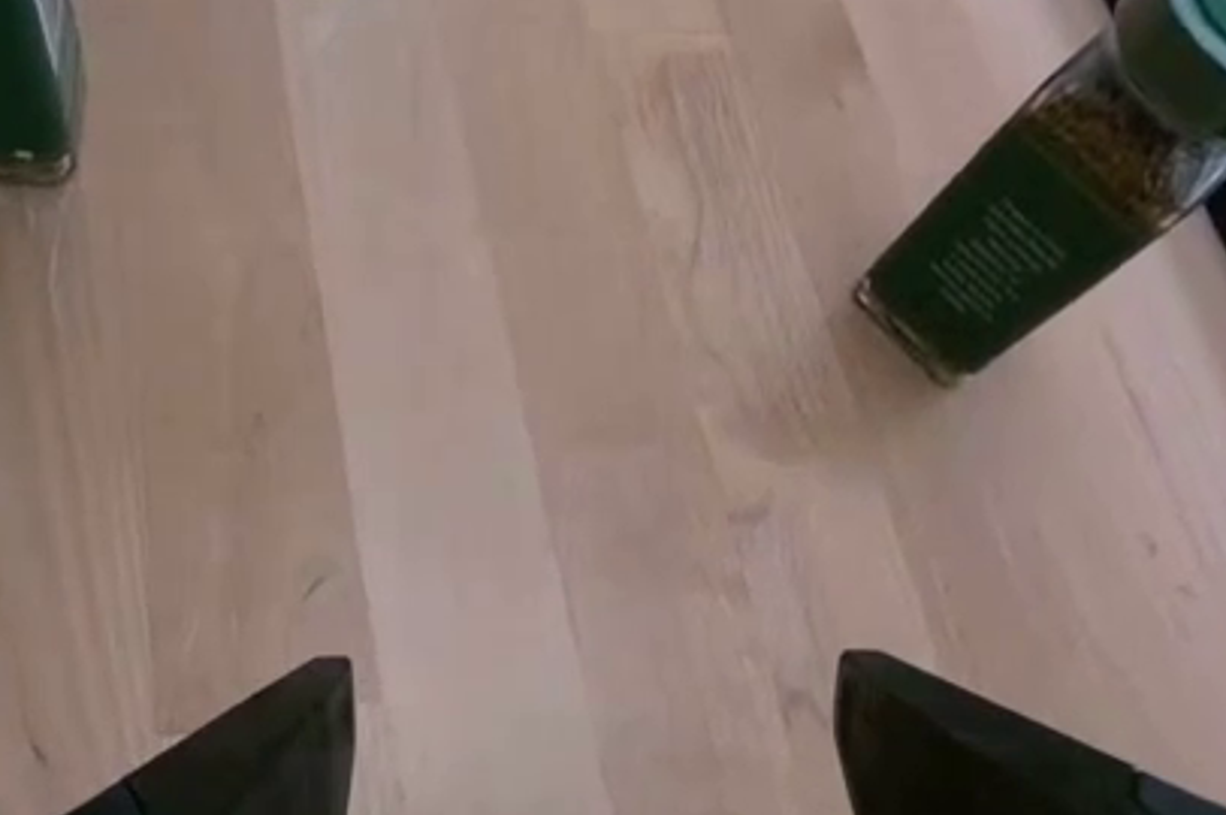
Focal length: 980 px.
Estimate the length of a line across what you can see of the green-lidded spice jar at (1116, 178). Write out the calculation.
True span ≈ 4.1 cm
Edges: (1044, 83), (1160, 235)
Span in the image = √((1160 - 1044)² + (235 - 83)²) = 191 px
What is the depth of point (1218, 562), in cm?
27.6
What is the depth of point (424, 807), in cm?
20.9
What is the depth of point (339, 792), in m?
0.103
